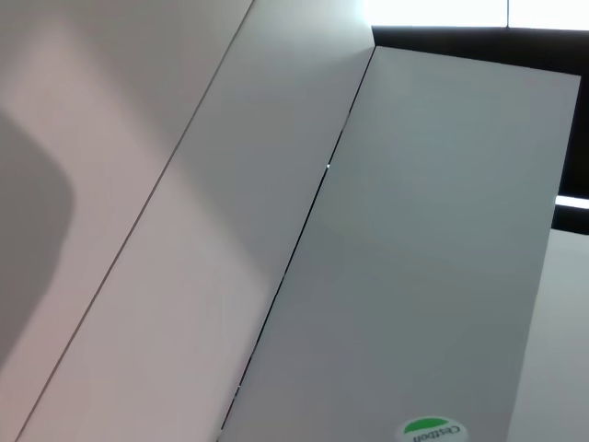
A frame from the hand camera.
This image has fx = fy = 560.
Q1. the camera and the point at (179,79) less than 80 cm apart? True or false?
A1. True

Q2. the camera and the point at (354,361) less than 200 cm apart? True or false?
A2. True

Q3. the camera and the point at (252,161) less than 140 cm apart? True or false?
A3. True

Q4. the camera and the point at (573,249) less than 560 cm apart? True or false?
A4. True

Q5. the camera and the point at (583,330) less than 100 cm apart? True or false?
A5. False

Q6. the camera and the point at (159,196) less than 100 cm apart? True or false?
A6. True

